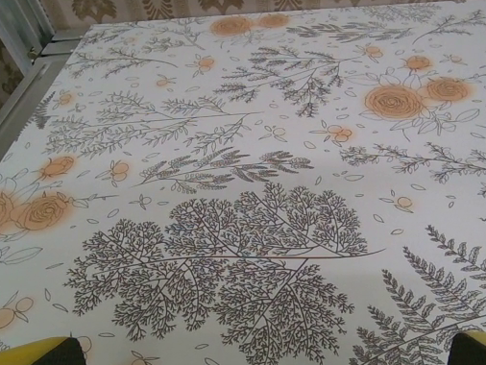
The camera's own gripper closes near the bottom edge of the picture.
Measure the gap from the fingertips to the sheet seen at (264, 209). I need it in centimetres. 12.5
